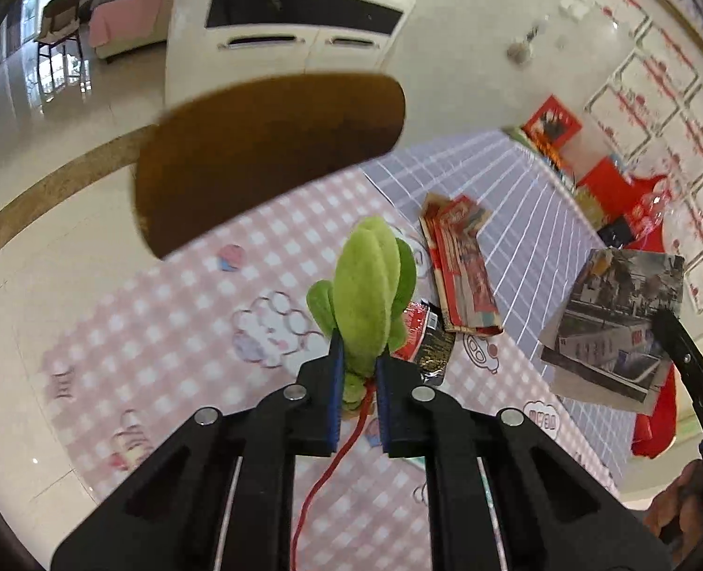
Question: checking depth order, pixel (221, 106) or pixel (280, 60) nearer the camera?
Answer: pixel (221, 106)

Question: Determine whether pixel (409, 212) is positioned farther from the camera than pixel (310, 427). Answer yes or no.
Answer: yes

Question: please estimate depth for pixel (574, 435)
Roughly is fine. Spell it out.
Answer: two hundred ninety-six millimetres

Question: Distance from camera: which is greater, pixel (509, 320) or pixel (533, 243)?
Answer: pixel (533, 243)

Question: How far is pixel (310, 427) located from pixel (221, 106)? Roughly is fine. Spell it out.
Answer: two hundred seventy-six millimetres

